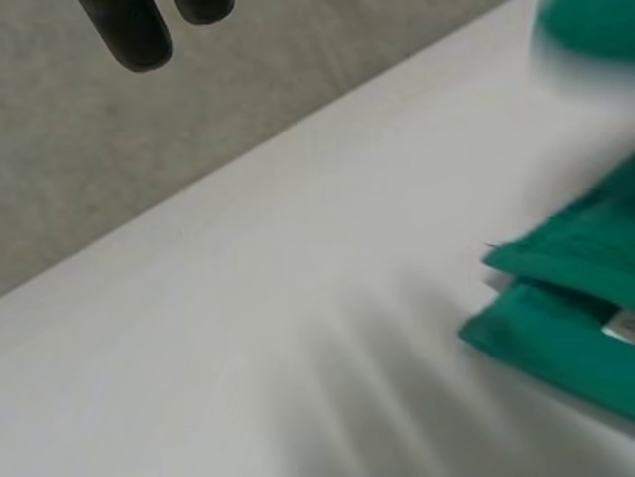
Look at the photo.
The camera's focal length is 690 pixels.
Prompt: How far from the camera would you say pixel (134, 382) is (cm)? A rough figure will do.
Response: 40 centimeters

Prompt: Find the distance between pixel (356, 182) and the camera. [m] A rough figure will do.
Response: 0.49 meters

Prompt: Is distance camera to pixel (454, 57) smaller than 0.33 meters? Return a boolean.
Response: false

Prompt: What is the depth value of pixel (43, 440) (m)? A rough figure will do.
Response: 0.40 meters

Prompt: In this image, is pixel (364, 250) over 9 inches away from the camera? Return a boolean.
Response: true

